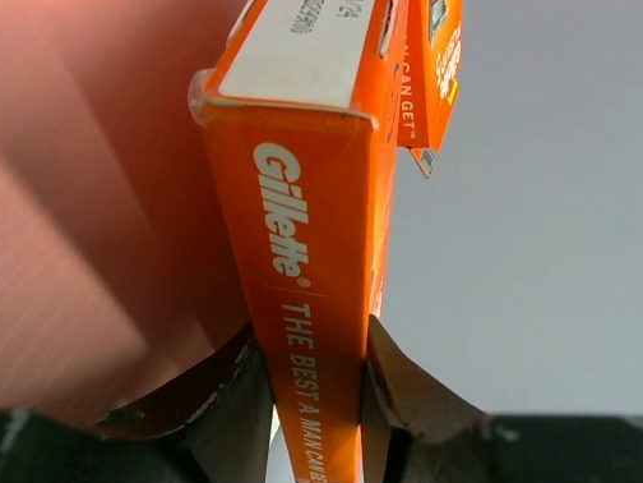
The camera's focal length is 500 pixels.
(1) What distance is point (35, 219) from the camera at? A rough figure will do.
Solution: Depth: 0.09 m.
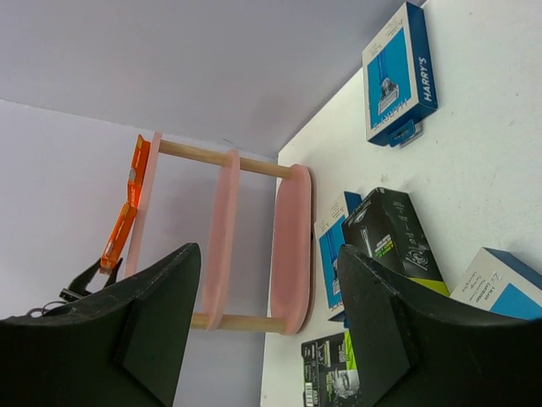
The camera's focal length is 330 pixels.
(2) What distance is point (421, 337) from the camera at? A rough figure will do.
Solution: Depth: 0.06 m.
